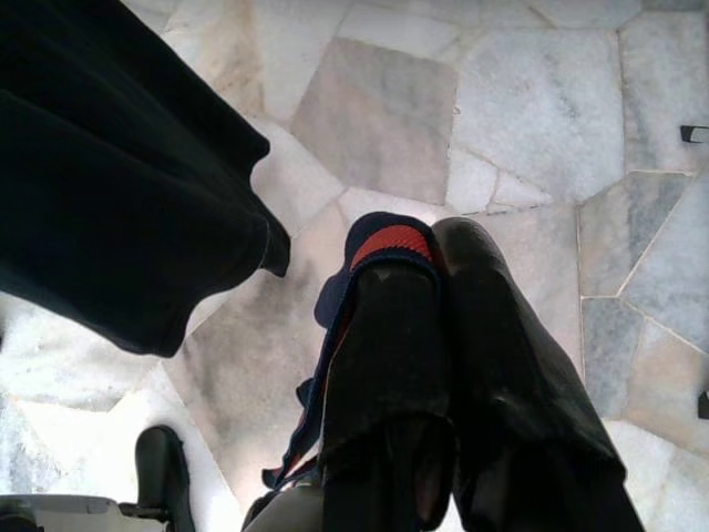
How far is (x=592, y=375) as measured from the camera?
63.4 centimetres

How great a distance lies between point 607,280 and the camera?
65.6 centimetres

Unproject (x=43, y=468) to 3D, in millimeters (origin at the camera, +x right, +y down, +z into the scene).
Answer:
(-462, 307, 655)

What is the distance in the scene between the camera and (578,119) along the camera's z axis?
707 mm

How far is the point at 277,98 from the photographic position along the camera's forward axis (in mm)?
747

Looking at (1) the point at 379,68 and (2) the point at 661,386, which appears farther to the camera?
(1) the point at 379,68

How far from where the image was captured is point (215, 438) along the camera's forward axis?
0.647 m

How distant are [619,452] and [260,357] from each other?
523 millimetres

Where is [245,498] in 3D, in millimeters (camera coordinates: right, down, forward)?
(-157, 337, 629)

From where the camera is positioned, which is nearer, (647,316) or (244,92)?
(647,316)

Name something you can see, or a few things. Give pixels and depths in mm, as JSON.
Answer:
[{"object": "red strip", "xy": [390, 245], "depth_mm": 74}, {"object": "marble floor", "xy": [531, 100], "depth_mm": 718}]

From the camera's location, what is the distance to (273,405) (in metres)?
0.651

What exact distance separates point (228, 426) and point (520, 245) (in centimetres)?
50.8

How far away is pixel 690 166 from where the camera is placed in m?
0.680

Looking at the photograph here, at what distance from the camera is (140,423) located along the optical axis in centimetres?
65.7

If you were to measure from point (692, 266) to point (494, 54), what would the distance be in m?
0.446

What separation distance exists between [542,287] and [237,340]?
1.512 ft
